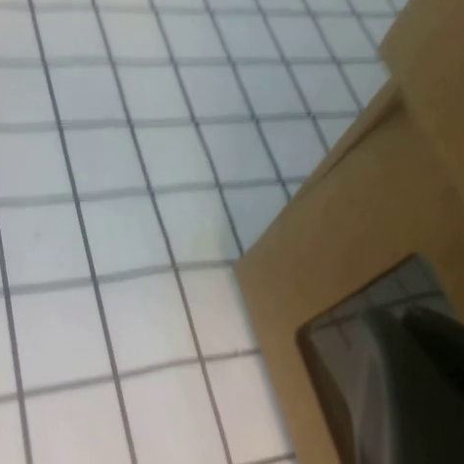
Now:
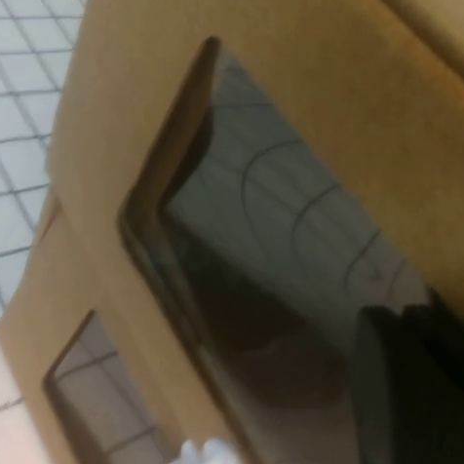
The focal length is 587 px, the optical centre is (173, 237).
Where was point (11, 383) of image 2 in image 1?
[242, 330]
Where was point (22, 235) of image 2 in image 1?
[261, 168]
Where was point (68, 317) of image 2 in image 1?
[376, 265]
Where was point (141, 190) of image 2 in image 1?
out of view
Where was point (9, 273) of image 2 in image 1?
[245, 207]
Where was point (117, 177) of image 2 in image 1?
out of view
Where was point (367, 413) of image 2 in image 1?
on the gripper
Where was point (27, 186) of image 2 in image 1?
[269, 115]
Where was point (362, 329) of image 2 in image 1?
on the gripper
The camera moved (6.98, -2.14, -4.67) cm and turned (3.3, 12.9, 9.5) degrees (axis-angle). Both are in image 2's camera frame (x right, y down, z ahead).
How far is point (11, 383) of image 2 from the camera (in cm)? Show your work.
In image 1: (242, 330)
Lens distortion: small
With the camera's turn undone = (242, 330) rotated by (-3.3, -12.9, -9.5) degrees = (127, 363)
Disparity in x = 127 - 11 = 116 px
Pixels from centre = 127 - 173 = -46 px
Depth = (focal length · move right - pixels from centre · move ahead) / disparity = (587 · 6.98 - (-46) · (-4.67)) / 116 = (4097.26 - 214.82) / 116 = 3882.44 / 116 = 33.5 cm
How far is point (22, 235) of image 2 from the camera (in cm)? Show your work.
In image 1: (261, 168)
Lens distortion: small
With the camera's turn undone = (261, 168) rotated by (-3.3, -12.9, -9.5) degrees = (119, 200)
Disparity in x = 119 - 22 = 97 px
Pixels from centre = 119 - 173 = -54 px
Depth = (focal length · move right - pixels from centre · move ahead) / disparity = (587 · 6.98 - (-54) · (-4.67)) / 97 = (4097.26 - 252.18) / 97 = 3845.08 / 97 = 39.6 cm
